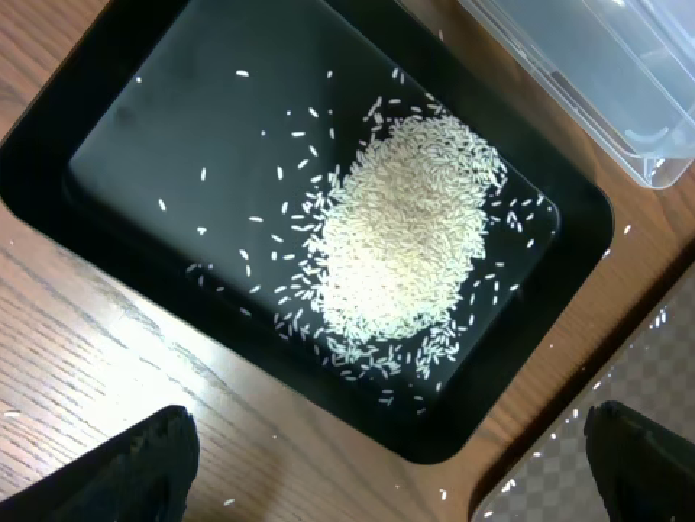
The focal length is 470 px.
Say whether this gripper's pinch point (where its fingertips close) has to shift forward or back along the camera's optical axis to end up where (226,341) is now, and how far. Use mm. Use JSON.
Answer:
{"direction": "forward", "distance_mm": 159}

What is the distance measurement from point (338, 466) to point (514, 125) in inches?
9.20

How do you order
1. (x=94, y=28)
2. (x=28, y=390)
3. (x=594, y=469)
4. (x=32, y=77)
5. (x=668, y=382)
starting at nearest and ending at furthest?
(x=594, y=469), (x=94, y=28), (x=32, y=77), (x=28, y=390), (x=668, y=382)

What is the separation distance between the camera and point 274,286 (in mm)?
277

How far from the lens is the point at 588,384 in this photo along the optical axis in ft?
1.021

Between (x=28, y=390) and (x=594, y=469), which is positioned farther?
(x=28, y=390)

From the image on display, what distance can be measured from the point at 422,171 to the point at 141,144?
0.508 ft

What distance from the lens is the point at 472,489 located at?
1.036 ft

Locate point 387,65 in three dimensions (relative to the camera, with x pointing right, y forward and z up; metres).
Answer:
(0.023, 0.268, 0.111)

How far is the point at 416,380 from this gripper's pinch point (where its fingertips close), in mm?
209

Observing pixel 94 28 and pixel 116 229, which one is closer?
pixel 94 28

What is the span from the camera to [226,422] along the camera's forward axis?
0.945 ft

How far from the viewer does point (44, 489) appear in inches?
2.73

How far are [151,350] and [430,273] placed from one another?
16.8cm

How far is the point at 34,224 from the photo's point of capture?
0.717ft

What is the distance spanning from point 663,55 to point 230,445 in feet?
1.011

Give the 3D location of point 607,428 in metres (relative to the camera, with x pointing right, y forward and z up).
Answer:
(0.047, 0.081, -0.030)

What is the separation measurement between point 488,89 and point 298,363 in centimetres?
18.6

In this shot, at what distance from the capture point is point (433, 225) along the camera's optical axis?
0.283m

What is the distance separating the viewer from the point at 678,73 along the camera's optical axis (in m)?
0.200

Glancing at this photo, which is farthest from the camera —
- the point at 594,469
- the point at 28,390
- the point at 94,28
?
the point at 28,390

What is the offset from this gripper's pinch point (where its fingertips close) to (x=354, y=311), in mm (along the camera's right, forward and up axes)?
(-3, 190, 4)

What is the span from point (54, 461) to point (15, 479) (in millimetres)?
22

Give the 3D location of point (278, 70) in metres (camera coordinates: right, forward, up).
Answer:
(-0.037, 0.262, 0.104)

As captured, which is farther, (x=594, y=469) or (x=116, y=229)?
(x=116, y=229)

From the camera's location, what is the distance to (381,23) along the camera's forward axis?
0.818 ft

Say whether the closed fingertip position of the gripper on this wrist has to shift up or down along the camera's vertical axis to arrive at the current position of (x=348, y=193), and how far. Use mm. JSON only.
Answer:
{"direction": "up", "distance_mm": 73}
